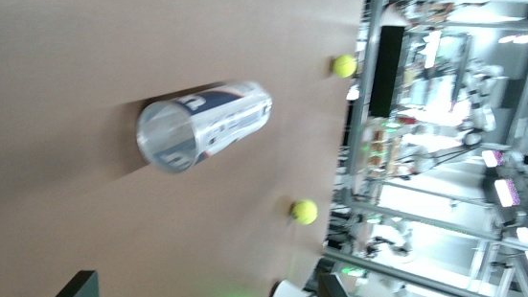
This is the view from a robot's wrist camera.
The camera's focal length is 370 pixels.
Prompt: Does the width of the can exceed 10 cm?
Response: Nope.

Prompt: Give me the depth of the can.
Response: 38 cm.

